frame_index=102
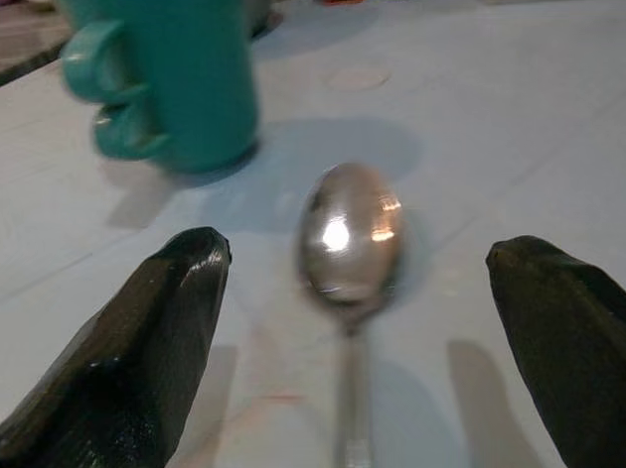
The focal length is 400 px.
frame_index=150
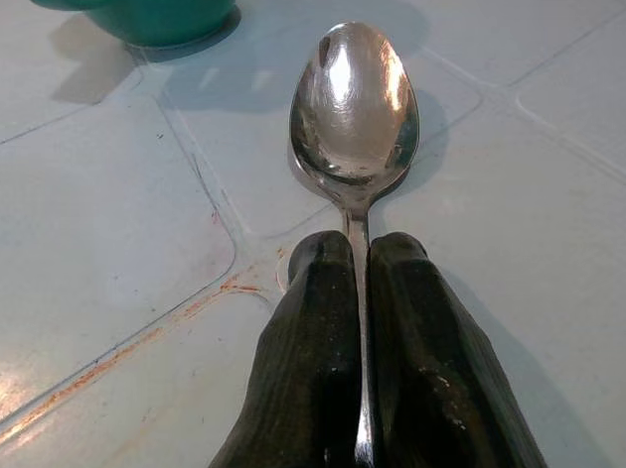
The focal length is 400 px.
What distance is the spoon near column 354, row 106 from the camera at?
127 millimetres

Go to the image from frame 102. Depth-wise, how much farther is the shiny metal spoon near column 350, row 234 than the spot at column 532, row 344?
68 millimetres

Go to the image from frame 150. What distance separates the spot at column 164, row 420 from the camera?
85 millimetres

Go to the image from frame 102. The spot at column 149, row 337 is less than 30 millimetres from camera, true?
No

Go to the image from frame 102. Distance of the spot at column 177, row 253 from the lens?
81 millimetres

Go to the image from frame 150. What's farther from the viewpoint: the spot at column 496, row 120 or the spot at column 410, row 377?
The spot at column 496, row 120

